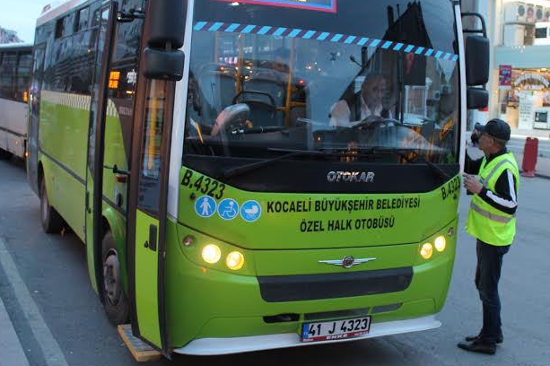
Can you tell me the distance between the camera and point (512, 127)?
35.1 meters

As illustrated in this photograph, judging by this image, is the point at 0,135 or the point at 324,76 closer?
the point at 324,76

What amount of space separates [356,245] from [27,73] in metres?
13.9

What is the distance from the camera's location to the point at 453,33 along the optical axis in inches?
221

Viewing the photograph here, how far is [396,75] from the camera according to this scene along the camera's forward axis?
17.1 ft

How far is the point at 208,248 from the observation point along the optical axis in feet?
15.1

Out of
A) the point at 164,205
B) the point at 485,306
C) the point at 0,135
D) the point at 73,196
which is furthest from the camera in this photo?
the point at 0,135

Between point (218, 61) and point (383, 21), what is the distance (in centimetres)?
132

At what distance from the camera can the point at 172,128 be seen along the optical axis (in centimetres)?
455

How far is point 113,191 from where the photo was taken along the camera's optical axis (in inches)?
229

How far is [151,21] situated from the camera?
14.1ft

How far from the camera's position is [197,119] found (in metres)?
4.61

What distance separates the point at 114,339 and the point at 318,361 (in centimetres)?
176

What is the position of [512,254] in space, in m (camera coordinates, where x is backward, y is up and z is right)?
(-9.84, -1.01, 3.37)

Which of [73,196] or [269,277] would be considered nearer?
[269,277]

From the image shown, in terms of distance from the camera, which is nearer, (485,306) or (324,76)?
(324,76)

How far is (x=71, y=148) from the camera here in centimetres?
793

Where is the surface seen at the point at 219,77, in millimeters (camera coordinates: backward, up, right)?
(-4694, 698, -367)

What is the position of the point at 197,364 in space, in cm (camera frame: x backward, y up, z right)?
(-544, -140, -59)

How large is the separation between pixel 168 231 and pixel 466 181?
97.8 inches

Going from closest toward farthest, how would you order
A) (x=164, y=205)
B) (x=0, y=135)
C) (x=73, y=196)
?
(x=164, y=205), (x=73, y=196), (x=0, y=135)

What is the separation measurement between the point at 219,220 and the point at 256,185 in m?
0.33

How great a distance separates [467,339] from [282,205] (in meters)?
2.38
